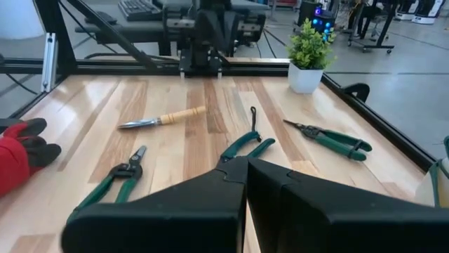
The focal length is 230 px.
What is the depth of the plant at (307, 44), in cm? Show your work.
Real size ~ 9.3 cm
Edge pixels: (291, 39), (328, 52)
Size in the image = sqrt((328 - 291)**2 + (52 - 39)**2) = 39 px
Distance from the camera = focal length * real size / size in the image = 230 * 9.3 / 39 = 54.8 cm
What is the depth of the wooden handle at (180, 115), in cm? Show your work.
Real size ~ 9.0 cm
Edge pixels: (160, 120), (205, 110)
Size in the image = sqrt((205 - 160)**2 + (120 - 110)**2) = 46 px
Distance from the camera = focal length * real size / size in the image = 230 * 9.0 / 46 = 45.0 cm
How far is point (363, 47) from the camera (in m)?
4.005
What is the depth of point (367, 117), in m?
0.511
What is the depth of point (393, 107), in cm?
239.2
